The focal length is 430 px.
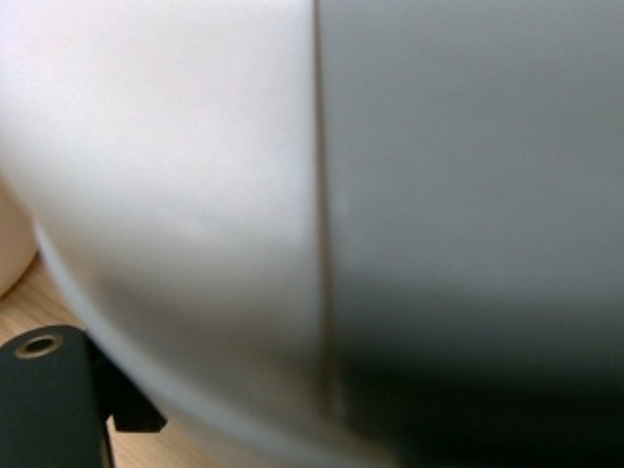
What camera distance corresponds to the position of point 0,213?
15.6 centimetres

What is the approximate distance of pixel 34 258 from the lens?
178 millimetres

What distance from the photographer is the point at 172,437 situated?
10.9 centimetres

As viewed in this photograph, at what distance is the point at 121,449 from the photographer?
0.347ft

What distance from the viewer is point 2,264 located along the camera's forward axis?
0.159 m

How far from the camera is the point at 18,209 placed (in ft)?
0.537

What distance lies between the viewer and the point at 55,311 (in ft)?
0.531

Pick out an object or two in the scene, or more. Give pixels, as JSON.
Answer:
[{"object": "container", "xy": [369, 195]}]

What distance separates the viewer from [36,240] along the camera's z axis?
0.569 feet
